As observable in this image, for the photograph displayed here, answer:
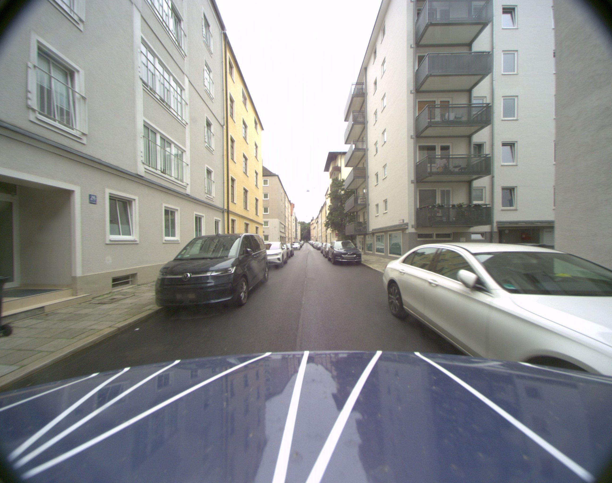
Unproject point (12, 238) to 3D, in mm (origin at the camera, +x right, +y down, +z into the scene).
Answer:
(-7257, -124, 5288)

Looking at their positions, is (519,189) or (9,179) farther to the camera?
(519,189)

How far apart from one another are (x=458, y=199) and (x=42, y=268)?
709 inches

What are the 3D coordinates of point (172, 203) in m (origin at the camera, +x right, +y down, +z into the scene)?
(-5.81, -1.75, 9.23)

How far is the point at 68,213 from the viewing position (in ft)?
17.4

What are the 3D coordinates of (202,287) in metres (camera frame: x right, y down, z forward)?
(-2.18, 0.91, 4.47)

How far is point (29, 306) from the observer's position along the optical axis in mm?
4533

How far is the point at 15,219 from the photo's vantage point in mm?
5338

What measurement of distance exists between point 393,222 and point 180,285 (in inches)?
565

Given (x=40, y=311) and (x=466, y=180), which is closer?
(x=40, y=311)

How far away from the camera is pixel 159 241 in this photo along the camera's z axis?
27.7 feet

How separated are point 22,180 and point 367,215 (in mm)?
22175

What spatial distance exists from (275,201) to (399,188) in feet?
101

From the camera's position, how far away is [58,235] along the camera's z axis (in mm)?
5337

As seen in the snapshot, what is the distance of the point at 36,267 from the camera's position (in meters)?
5.37

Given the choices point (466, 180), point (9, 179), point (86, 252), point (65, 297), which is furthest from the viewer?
point (466, 180)

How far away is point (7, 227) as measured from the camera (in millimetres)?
5207

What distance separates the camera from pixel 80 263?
550 cm

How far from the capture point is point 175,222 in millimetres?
9500

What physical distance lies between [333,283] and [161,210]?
7402 millimetres

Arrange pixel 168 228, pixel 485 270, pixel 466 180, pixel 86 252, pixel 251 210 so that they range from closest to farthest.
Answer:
pixel 485 270 < pixel 86 252 < pixel 168 228 < pixel 466 180 < pixel 251 210

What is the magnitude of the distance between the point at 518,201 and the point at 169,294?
18432 millimetres

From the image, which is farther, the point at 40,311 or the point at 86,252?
the point at 86,252
